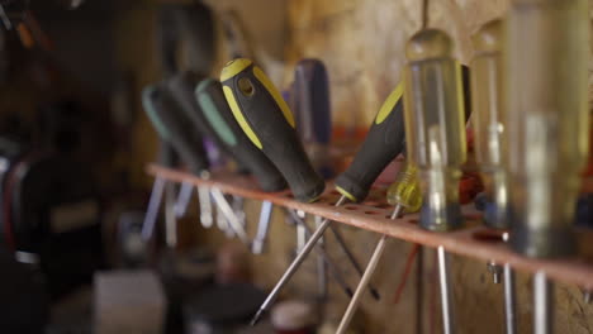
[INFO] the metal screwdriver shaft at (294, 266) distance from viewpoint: 414 mm.
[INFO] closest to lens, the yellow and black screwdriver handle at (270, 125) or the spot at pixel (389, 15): The yellow and black screwdriver handle at (270, 125).
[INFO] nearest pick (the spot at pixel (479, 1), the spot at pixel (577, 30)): The spot at pixel (577, 30).
